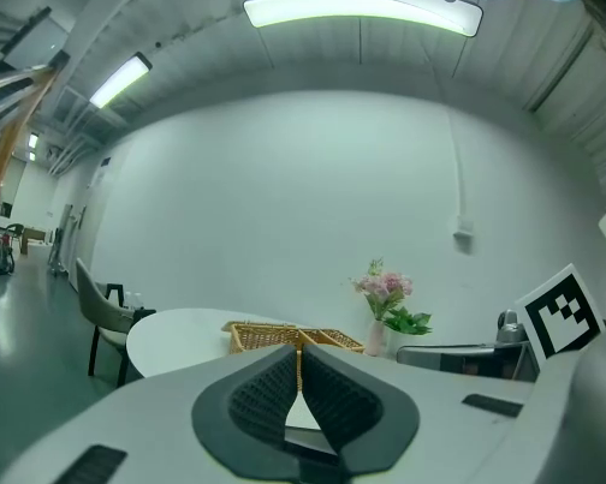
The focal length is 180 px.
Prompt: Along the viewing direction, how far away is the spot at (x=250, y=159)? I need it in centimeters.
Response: 106.7 cm

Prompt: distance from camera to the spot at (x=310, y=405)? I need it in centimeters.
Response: 8.4 cm

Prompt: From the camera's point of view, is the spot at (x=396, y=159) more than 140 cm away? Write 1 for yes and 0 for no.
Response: 0

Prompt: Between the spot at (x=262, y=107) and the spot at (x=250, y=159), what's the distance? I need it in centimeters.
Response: 49.0 cm

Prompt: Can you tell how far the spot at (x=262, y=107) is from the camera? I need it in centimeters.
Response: 117.3 cm

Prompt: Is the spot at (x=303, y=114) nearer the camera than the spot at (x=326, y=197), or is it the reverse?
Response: The spot at (x=326, y=197)

